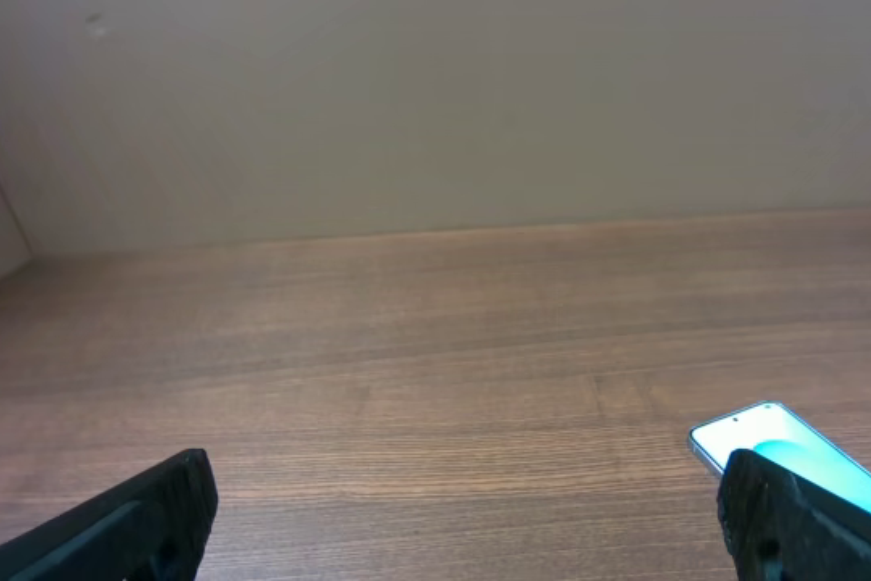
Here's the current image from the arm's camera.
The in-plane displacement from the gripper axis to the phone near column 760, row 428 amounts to 17.2 centimetres to the right and 13.8 centimetres down.
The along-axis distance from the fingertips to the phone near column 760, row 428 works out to 17.3 centimetres.
